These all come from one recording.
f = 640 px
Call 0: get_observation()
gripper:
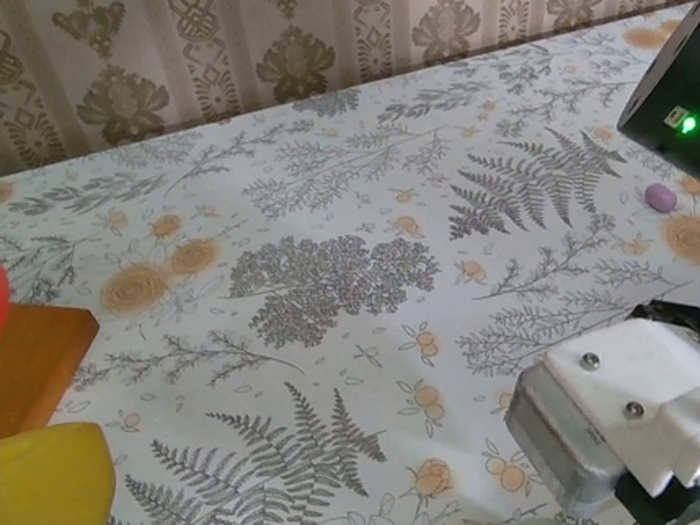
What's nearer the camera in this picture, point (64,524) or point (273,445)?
point (64,524)
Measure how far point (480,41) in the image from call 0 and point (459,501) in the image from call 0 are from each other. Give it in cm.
43.2
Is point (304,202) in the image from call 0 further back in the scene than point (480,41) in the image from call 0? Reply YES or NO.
NO
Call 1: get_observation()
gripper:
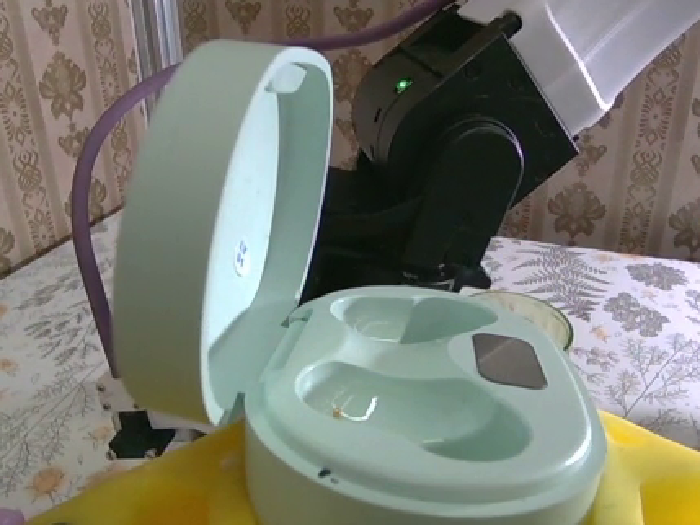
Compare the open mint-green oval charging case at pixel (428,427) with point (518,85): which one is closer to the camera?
open mint-green oval charging case at pixel (428,427)
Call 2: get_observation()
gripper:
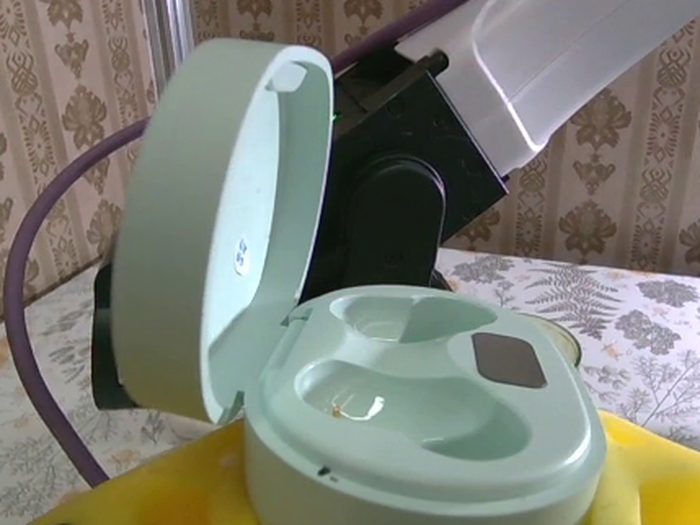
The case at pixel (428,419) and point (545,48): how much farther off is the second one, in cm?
14.9
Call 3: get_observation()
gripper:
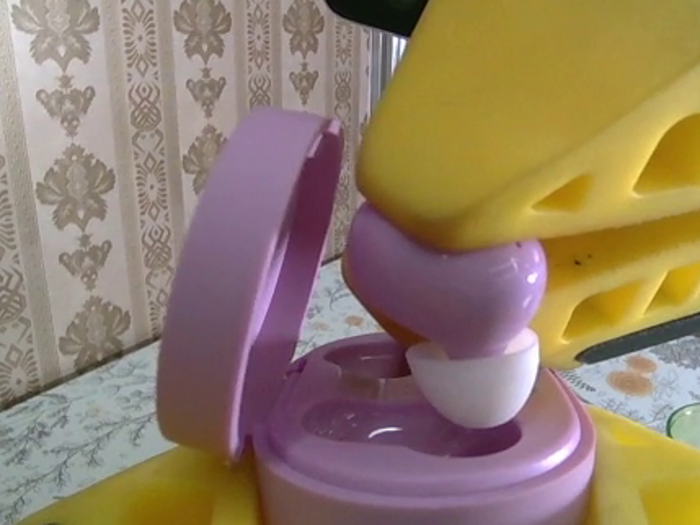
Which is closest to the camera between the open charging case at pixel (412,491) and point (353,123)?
open charging case at pixel (412,491)
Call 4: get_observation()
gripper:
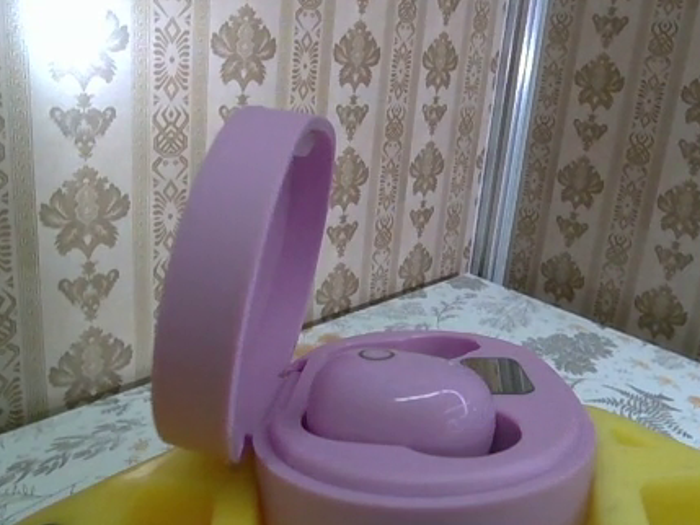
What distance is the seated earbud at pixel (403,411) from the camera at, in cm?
6.8
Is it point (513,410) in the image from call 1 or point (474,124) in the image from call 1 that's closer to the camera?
point (513,410) in the image from call 1
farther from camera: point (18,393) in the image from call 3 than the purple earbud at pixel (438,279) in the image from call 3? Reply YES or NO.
YES
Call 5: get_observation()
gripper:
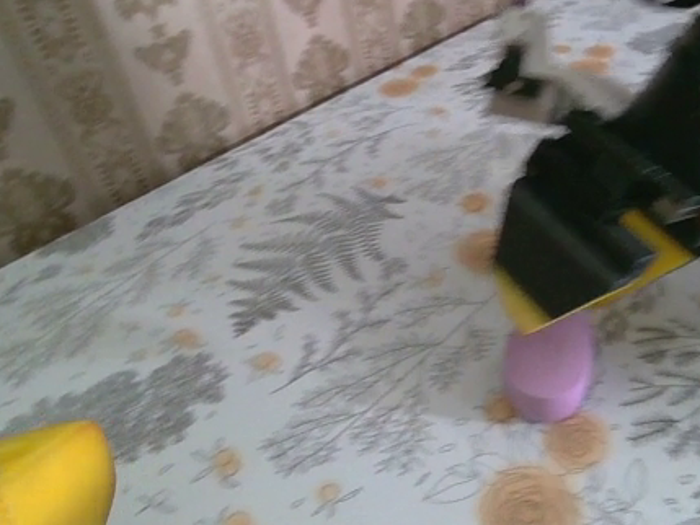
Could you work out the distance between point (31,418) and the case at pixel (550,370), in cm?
27.7
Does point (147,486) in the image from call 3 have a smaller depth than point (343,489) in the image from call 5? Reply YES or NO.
YES
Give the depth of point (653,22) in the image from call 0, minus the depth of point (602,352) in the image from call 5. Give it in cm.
26.7
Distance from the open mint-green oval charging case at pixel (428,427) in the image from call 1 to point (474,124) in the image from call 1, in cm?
15.7
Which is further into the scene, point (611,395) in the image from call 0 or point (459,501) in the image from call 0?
point (459,501) in the image from call 0
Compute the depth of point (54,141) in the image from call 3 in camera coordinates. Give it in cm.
52.9
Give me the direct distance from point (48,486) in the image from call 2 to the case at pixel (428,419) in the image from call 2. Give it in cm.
46.0
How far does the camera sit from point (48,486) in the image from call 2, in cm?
45.8
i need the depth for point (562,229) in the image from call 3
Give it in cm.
5.9
